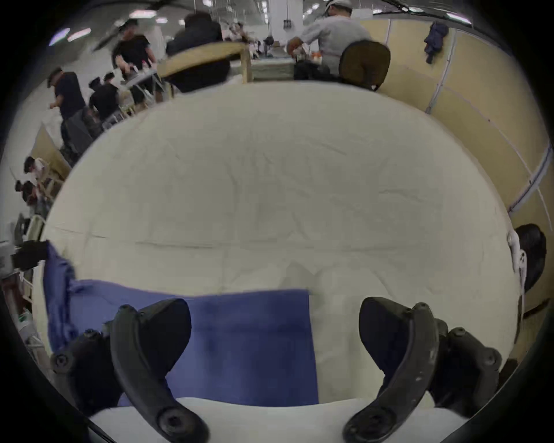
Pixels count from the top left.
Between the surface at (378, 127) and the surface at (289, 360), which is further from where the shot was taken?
surface at (378, 127)

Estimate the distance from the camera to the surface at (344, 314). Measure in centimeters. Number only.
11.4

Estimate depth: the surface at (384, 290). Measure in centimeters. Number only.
12.2

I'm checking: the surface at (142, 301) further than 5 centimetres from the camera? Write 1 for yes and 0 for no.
1

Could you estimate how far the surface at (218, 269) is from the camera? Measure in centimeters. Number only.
13.3

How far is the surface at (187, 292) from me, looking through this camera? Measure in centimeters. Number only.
12.2

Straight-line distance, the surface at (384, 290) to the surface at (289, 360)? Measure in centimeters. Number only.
10.3

